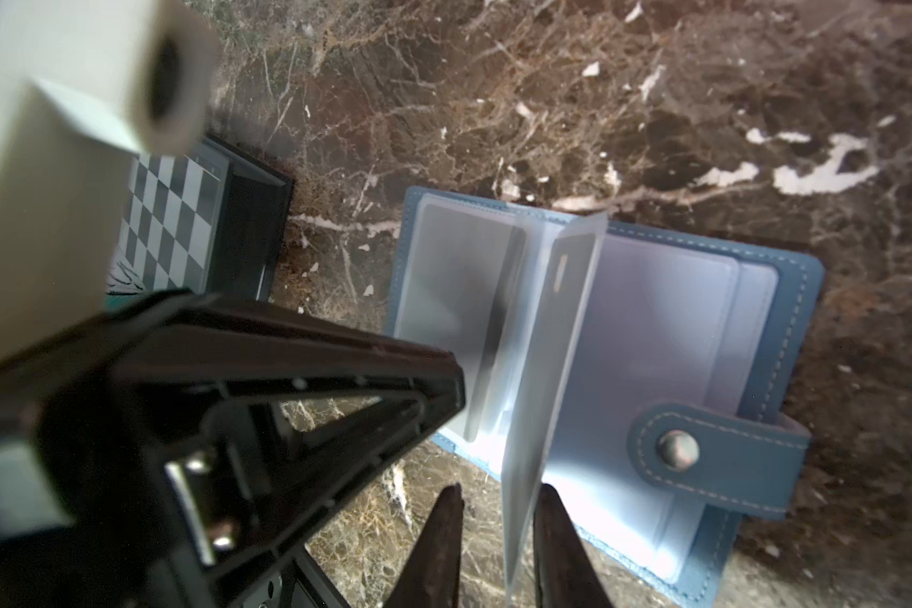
| the card holder at column 661, row 349 lateral offset (meters) | right 0.053 |
| axial distance tip to the card holder at column 661, row 349 (meters) | 0.032 |
